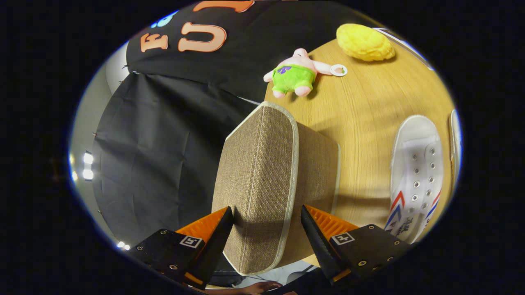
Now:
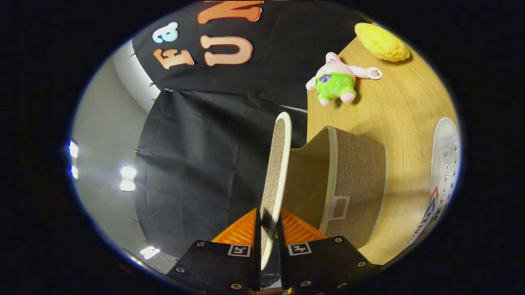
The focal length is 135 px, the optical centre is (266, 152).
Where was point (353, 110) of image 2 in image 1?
[307, 104]
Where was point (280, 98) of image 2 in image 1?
[241, 89]
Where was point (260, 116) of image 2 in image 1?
[216, 106]
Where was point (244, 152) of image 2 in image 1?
[193, 141]
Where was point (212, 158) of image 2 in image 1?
[162, 146]
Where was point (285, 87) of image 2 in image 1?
[246, 79]
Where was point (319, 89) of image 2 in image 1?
[275, 81]
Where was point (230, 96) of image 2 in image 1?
[190, 82]
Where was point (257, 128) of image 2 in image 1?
[210, 117]
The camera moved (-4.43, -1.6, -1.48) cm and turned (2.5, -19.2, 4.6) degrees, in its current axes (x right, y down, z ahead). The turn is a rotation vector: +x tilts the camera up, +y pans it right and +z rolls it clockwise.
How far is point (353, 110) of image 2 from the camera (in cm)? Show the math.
Same point in image 1: (307, 104)
Lens distortion: too large to triangulate
Depth by eye ≈ 35.3 cm
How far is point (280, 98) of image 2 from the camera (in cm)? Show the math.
Same point in image 1: (241, 89)
Lens distortion: too large to triangulate
Depth by eye ≈ 108.5 cm
